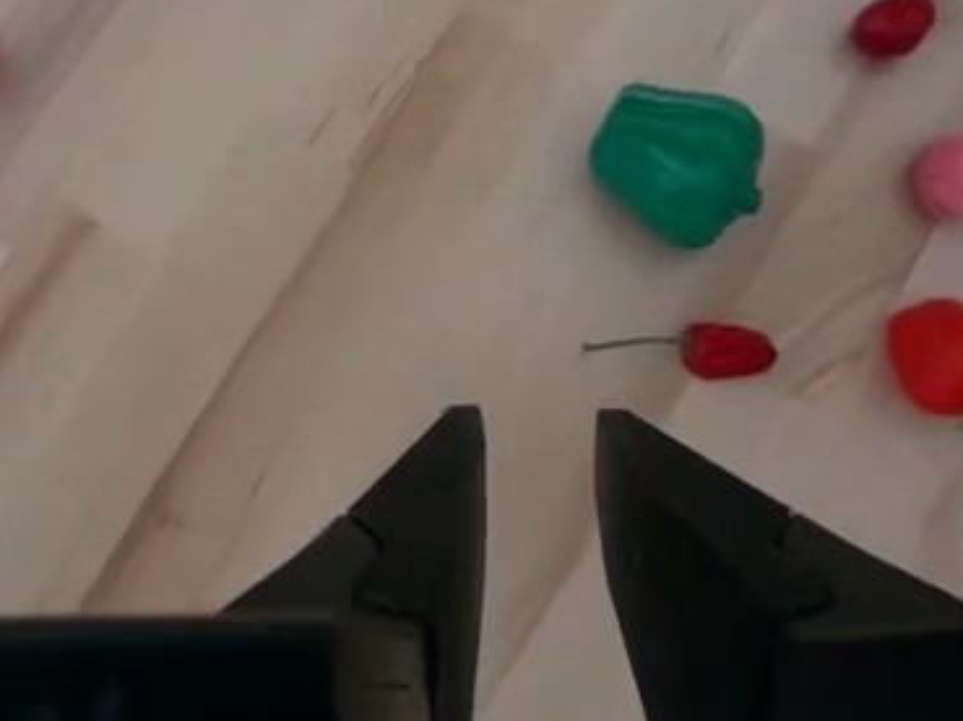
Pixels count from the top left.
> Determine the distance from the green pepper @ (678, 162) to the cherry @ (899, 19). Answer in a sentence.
They're about 10.2 centimetres apart.
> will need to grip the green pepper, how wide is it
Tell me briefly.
5.5 centimetres wide.
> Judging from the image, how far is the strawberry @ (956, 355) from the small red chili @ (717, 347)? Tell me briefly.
Around 7.2 centimetres.
